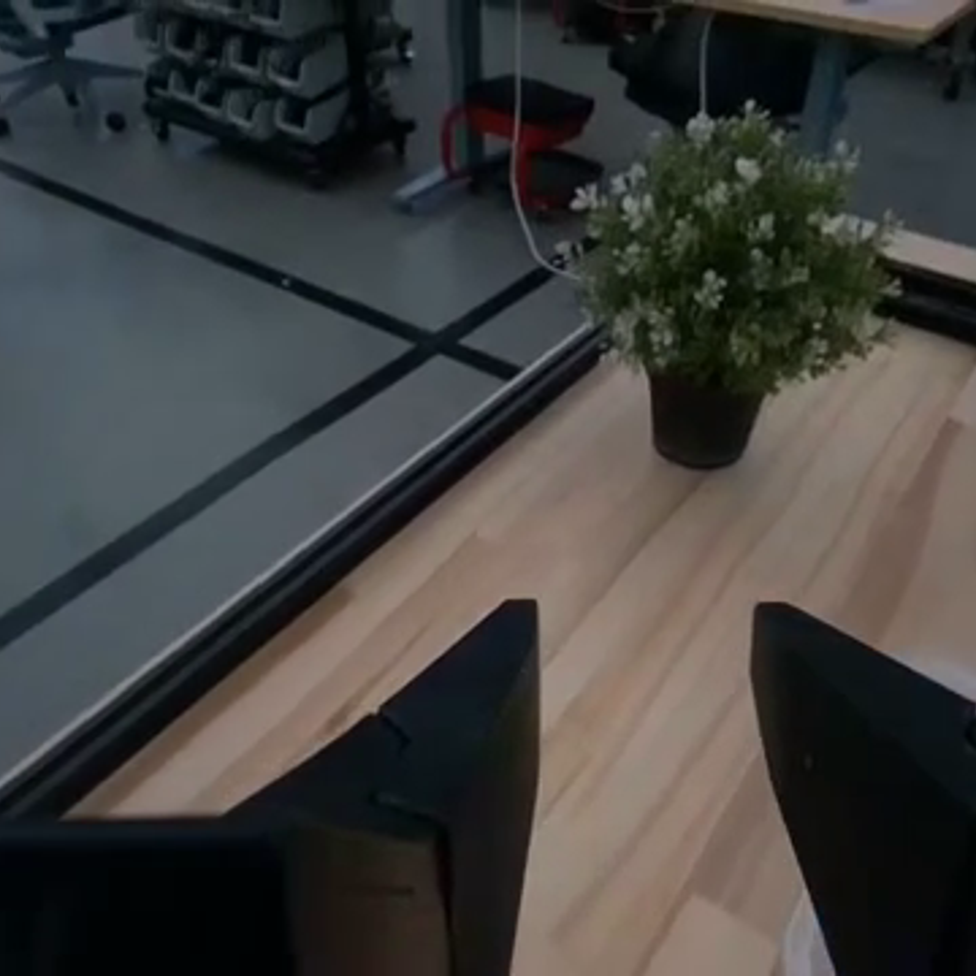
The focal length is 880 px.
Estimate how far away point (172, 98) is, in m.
3.323
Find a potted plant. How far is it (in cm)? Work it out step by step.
Location: (736, 283)
Endpoints: (672, 135), (795, 380)
Size in pixels = sqrt((795 - 672)^2 + (380 - 135)^2) = 274 px
Physical size ≈ 15.4 cm
Depth = focal length * physical size / size in pixels = 880 * 15.4 / 274 = 49.5 cm
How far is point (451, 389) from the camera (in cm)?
220.4
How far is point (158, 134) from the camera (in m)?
3.502
